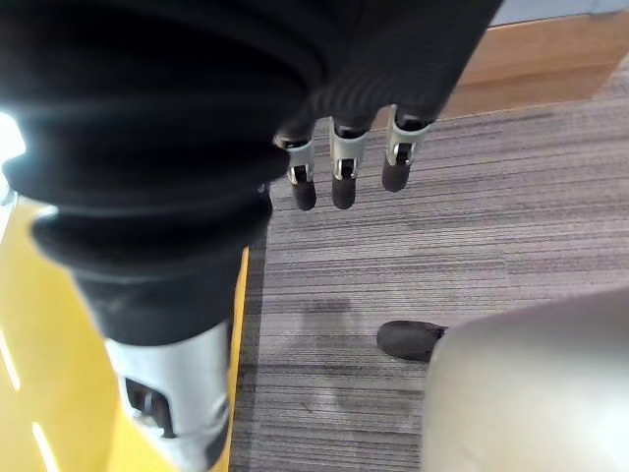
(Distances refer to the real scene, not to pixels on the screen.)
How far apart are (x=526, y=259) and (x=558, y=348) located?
0.435m

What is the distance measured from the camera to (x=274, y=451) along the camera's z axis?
0.520 m

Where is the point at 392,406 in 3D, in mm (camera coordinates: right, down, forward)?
(150, 250, 497)

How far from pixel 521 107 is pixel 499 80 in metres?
0.089

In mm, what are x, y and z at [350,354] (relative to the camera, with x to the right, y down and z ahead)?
(89, 180, 535)

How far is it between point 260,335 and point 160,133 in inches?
22.27

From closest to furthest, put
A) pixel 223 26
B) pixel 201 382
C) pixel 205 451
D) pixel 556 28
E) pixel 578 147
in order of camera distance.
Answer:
1. pixel 223 26
2. pixel 201 382
3. pixel 205 451
4. pixel 556 28
5. pixel 578 147

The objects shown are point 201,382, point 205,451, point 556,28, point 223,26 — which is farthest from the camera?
point 556,28

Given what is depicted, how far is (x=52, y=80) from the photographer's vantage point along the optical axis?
4.2 cm

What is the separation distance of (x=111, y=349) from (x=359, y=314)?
516 mm

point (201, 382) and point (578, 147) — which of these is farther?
point (578, 147)

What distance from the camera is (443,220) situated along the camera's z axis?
1.860 feet

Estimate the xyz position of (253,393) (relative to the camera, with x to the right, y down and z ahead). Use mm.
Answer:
(-82, 257, 556)

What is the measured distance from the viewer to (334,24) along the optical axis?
0.201 feet

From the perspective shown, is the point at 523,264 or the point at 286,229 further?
the point at 286,229

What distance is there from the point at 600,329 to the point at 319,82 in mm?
217

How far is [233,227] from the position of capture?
64 mm

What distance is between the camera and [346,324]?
55.1cm

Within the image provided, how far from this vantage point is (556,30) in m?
0.451

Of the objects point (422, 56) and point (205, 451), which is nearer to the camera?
point (422, 56)

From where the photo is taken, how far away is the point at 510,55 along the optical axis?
0.500 metres

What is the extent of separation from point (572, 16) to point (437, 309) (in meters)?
0.472

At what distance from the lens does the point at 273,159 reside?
6.9 cm
